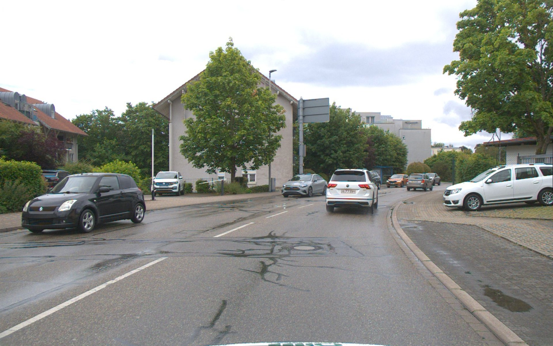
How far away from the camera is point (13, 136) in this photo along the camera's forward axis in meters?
33.2

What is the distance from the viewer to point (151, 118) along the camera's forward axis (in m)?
76.4

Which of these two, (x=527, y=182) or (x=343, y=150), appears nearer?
(x=527, y=182)

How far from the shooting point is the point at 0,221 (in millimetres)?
13906

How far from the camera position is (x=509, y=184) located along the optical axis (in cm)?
1712

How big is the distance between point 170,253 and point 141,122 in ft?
234

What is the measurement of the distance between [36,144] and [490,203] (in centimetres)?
3080

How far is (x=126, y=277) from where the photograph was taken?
652 cm

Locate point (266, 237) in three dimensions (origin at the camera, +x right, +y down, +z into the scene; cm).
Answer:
(-33, 151, 1104)

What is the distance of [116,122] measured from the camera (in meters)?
79.5

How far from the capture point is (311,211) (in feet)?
59.2

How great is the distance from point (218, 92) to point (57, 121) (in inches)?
1763

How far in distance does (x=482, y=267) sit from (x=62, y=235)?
9.34 m

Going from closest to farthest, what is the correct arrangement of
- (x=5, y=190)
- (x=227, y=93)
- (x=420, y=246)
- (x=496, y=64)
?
(x=420, y=246)
(x=5, y=190)
(x=496, y=64)
(x=227, y=93)

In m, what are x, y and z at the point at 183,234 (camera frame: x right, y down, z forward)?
(-2.33, 1.47, 11.13)

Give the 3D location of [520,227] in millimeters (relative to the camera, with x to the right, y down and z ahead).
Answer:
(6073, 1379, 11770)

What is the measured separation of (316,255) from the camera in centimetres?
875

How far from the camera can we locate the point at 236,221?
47.1 ft

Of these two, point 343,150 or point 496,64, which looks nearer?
point 496,64

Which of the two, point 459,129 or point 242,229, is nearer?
point 242,229

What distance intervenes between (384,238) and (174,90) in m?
35.8

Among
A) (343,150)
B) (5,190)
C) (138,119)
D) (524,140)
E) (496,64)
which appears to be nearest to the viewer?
(5,190)

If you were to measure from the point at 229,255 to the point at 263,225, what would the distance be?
15.4ft
